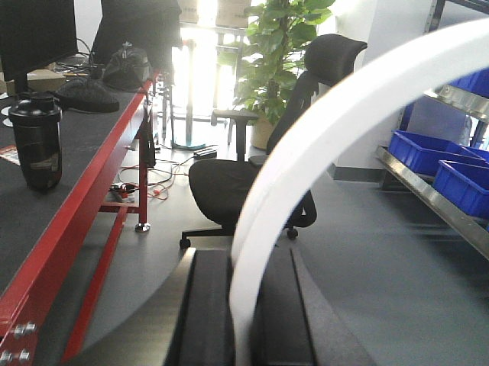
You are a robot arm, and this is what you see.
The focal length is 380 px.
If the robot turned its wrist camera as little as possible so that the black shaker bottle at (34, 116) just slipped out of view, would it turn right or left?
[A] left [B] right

[B]

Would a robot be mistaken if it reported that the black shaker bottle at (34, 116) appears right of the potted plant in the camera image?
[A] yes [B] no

[A]

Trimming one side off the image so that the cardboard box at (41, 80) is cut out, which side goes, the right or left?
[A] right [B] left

[B]

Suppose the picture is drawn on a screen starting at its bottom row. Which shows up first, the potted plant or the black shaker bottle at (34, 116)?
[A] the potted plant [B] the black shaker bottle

[B]

